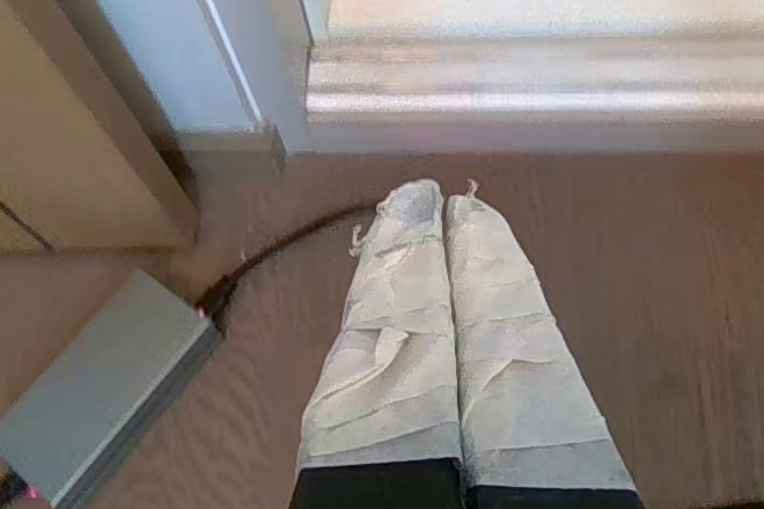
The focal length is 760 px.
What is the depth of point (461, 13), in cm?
81.5
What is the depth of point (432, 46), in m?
0.806
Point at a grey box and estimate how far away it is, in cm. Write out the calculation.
Location: (63, 439)
Endpoints: (25, 480), (184, 302)
Size in pixels = sqrt((184 - 25)**2 + (480 - 302)**2) = 239 px
Real size ~ 20.5 cm
Distance = focal length * real size / size in pixels = 760 * 20.5 / 239 = 65.2 cm
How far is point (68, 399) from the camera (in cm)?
68.5
